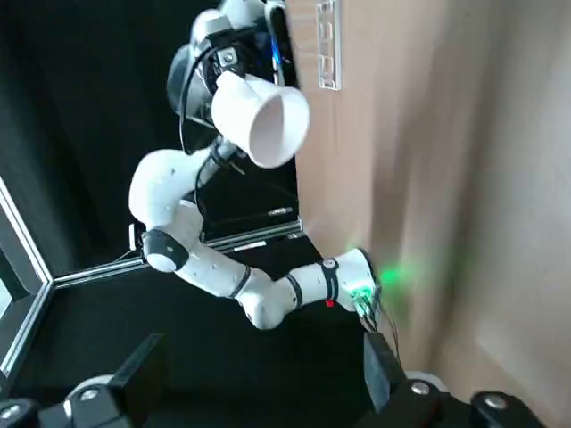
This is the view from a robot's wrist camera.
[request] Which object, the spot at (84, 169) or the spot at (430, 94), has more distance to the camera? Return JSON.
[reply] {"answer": "spot at (84, 169)"}
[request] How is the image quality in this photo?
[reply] The picture is somewhat soft and low in detail, with very dark areas on the left and a lighter, blurry surface on the right.
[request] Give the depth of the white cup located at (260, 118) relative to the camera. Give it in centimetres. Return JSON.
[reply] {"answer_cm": 39.4}
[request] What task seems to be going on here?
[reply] A robot arm handling a cup
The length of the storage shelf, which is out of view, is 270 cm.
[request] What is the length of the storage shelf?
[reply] The storage shelf is 270 cm long.
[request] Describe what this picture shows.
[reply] A white jointed robot arm is seen against black panels and a metal frame, with a white cup at its upper end, a pale wood-toned surface to the right and dark gripper parts along the bottom edge.
